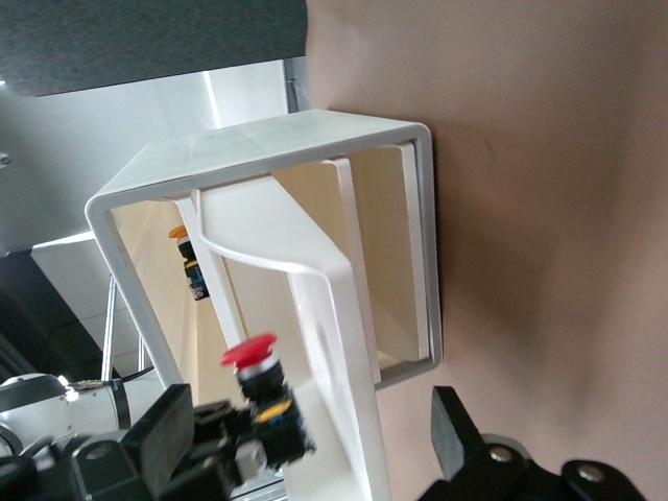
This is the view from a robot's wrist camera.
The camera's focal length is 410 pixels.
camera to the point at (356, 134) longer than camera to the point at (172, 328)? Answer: no
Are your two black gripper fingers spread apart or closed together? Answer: Spread apart
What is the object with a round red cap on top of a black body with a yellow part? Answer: It looks like a push-button switch, similar to an emergency stop.
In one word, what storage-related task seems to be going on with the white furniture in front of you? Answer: Organizing
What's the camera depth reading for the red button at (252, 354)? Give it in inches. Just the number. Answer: 12.6
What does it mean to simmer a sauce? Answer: Cook it gently just below boiling
